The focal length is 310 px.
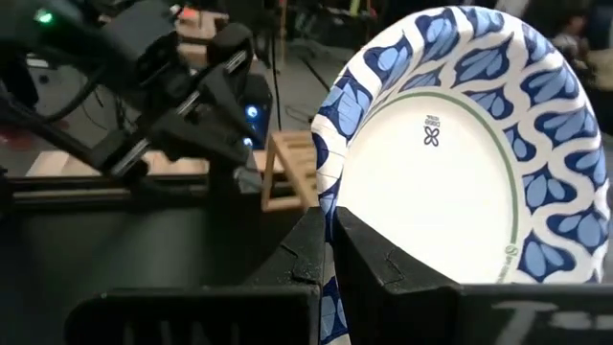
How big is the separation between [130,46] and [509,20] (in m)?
0.231

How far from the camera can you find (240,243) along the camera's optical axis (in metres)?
0.572

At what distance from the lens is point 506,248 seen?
0.529 ft

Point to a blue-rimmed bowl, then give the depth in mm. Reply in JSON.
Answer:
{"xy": [450, 152], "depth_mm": 153}

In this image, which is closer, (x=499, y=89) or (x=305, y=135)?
(x=499, y=89)

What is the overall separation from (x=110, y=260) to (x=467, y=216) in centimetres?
53.2

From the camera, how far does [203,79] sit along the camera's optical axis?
26.8 centimetres

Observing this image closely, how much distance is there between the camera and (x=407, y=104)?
143 millimetres

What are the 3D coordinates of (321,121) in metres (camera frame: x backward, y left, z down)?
(-0.097, -0.005, -0.016)

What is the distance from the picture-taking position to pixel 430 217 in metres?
0.148

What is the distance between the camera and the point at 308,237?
0.263ft

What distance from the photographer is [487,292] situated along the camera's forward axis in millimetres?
35

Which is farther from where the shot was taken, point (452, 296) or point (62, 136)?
point (62, 136)

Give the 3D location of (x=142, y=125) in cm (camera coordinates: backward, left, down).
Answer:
(-25.3, 13.2, -3.8)

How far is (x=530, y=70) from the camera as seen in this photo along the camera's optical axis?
14.0 centimetres

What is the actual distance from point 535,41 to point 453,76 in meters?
0.035

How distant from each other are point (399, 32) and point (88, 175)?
2.293 feet

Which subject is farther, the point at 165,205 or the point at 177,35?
the point at 165,205
